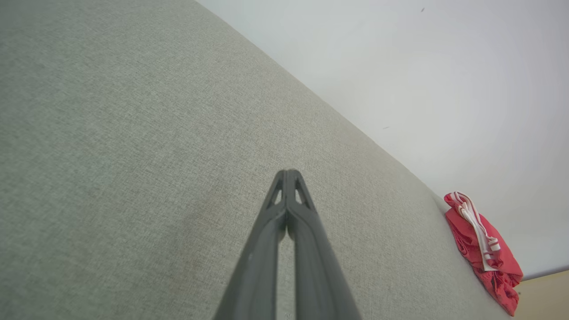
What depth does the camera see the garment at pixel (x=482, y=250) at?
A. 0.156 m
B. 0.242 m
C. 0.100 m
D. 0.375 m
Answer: D
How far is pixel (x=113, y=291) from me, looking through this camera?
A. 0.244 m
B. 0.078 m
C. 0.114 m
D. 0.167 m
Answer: C
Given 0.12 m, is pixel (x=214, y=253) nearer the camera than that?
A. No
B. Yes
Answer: A
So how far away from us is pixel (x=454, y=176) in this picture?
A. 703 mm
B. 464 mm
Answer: A
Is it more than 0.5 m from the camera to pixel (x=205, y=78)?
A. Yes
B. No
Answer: B
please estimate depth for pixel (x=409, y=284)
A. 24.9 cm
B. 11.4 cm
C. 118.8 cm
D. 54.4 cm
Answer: A
